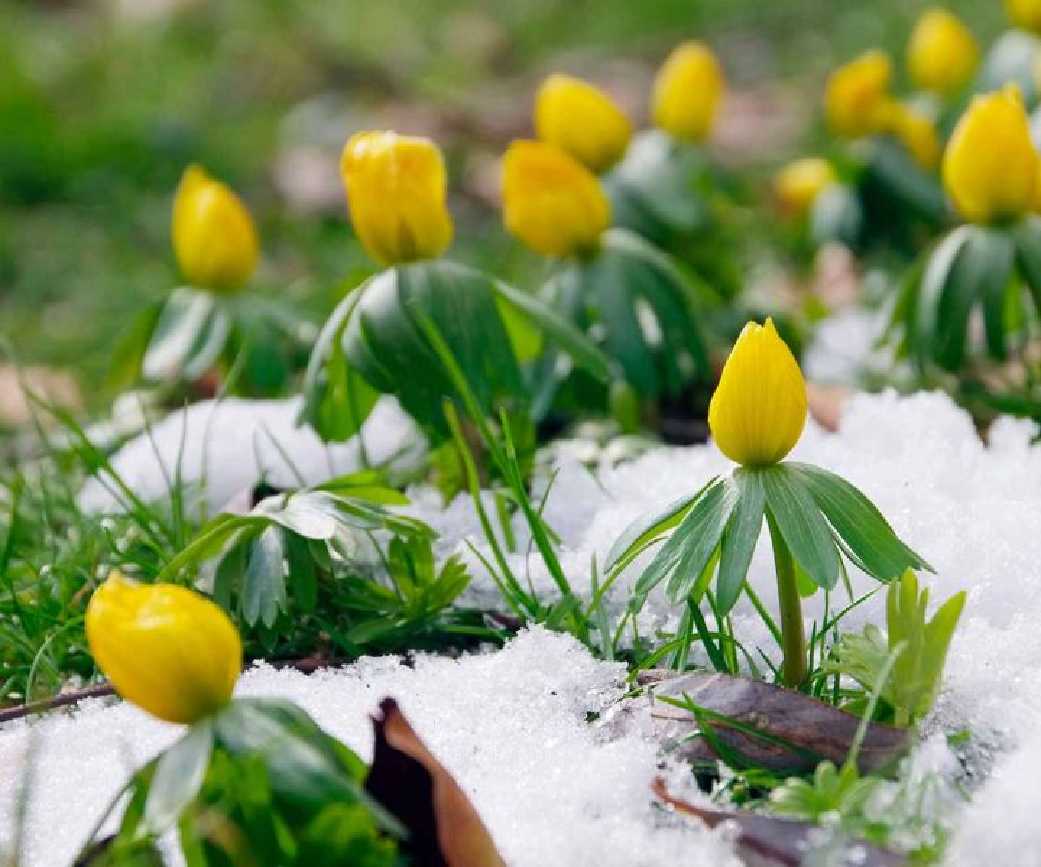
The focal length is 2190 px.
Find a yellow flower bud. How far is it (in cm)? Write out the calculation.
Pixel: (164, 648)
Opposite edges: (91, 597), (230, 695)
Apparent span = √((230 - 91)² + (695 - 597)²) = 170 px
Physical span ≈ 2.6 cm
Depth = focal length · physical span / apparent span = 2190 · 2.6 / 170 = 33.5 cm
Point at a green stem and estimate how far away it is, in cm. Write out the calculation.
Pixel: (788, 611)
Opposite edges: (768, 512), (798, 687)
Apparent span = √((798 - 768)² + (687 - 512)²) = 178 px
Physical span ≈ 3.0 cm
Depth = focal length · physical span / apparent span = 2190 · 3.0 / 178 = 36.9 cm
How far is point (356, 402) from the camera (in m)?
0.458
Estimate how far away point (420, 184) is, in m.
0.439
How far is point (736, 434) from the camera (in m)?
0.368
